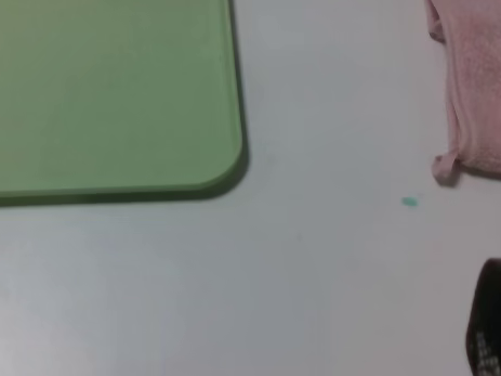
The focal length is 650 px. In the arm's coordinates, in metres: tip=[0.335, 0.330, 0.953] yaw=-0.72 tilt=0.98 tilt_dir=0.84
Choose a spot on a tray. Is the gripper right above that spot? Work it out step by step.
Tray: pixel (37, 55)
Spot straight below the gripper: below the image
Error right in the image ~ -0.089 m
Error up in the image ~ 0.259 m
Image right, in the arm's axes = (cos(yaw), sin(yaw)) = (cos(-0.72), sin(-0.72)) = (0.752, -0.659)
Image up, in the arm's axes = (-sin(yaw), cos(yaw)) = (0.659, 0.752)
Move = error right * image right + error up * image up = -0.089 * (0.752, -0.659) + 0.259 * (0.659, 0.752) = (0.104, 0.253) m
New position = tip + move = (0.335, 0.330) + (0.104, 0.253) = (0.439, 0.583) m
Distance to move = sqrt(0.104**2 + 0.253**2) = 0.274 m
Lined up (within 0.02 m)? 0.274 >= 0.02, so no
